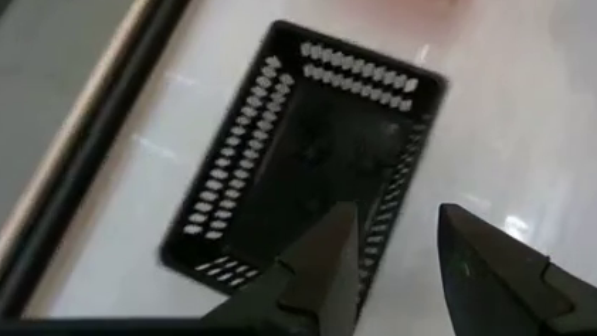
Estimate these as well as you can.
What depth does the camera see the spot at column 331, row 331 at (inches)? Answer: 2.7 inches
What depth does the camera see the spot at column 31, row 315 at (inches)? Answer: 12.7 inches
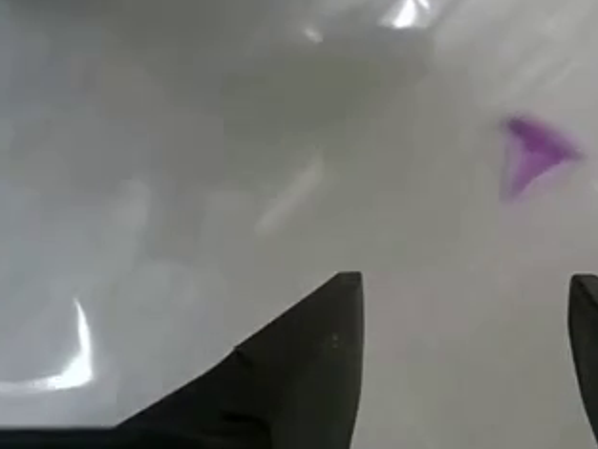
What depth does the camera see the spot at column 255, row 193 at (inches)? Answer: 6.2 inches
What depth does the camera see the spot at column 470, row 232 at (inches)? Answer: 6.6 inches
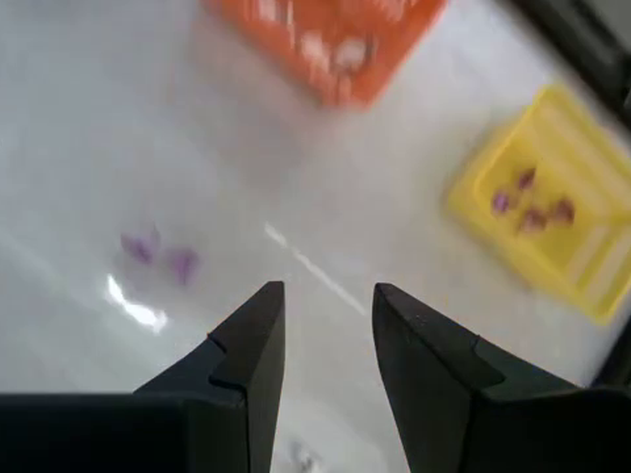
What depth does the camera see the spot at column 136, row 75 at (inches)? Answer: 11.3 inches
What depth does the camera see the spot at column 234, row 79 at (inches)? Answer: 12.0 inches
